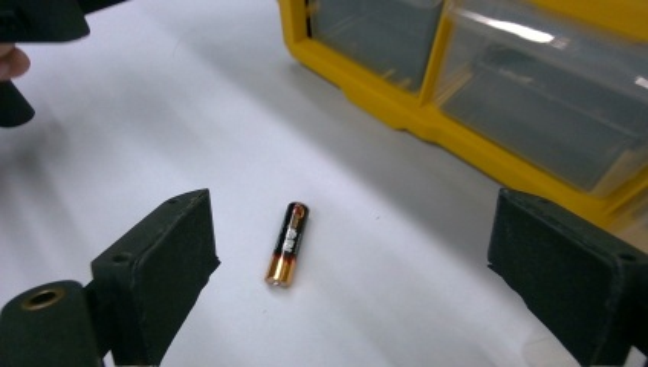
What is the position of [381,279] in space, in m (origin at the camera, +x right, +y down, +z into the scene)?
(0.032, 0.053, 0.183)

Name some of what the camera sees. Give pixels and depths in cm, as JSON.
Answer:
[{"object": "battery", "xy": [286, 243], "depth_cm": 18.6}]

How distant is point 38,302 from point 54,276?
0.173 m

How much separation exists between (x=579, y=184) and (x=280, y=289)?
0.174 m

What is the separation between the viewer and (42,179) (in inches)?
9.21

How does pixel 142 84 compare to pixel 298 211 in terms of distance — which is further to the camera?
pixel 142 84

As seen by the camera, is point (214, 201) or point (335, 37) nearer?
point (214, 201)

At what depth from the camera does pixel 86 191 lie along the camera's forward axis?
8.90 inches

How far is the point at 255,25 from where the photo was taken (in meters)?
0.342

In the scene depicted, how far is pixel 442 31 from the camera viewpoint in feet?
0.596

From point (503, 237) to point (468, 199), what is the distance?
4.96 inches

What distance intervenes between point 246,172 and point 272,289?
86 millimetres

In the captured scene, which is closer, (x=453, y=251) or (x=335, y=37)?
(x=453, y=251)

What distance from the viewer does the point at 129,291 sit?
60mm

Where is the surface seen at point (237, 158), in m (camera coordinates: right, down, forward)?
(-0.062, -0.018, 0.239)

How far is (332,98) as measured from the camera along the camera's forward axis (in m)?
0.271

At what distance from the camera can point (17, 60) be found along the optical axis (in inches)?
8.24

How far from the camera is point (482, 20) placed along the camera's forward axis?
0.518 feet
